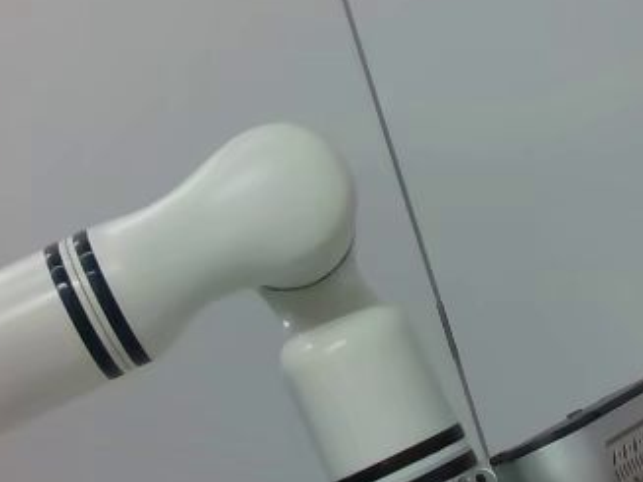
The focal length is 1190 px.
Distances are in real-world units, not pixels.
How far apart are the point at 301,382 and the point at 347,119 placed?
0.41m

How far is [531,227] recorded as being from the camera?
877 millimetres

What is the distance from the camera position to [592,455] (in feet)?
1.54

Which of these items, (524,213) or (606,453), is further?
(524,213)

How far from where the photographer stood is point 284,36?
2.816 feet

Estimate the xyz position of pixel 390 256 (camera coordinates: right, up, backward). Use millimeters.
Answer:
(51, -12, -881)

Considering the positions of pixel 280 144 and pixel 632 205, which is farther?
pixel 632 205

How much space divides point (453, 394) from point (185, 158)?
0.876 ft

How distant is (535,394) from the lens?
0.90m

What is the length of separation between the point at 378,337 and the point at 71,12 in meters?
0.47

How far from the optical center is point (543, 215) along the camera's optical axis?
2.873ft

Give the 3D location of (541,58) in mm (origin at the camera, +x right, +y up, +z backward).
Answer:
(159, 132, -856)

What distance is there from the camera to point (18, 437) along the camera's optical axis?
0.91 meters

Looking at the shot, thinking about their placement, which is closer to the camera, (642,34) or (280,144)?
(280,144)

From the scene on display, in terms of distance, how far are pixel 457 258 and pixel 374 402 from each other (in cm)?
42.4

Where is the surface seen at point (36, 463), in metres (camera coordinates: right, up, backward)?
(-0.211, -0.166, -0.910)

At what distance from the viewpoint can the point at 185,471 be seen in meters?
0.91

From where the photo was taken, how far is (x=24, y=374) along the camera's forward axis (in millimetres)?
461

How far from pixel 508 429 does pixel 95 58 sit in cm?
40.9

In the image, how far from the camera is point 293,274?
1.540 ft

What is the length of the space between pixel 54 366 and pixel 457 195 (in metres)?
0.47
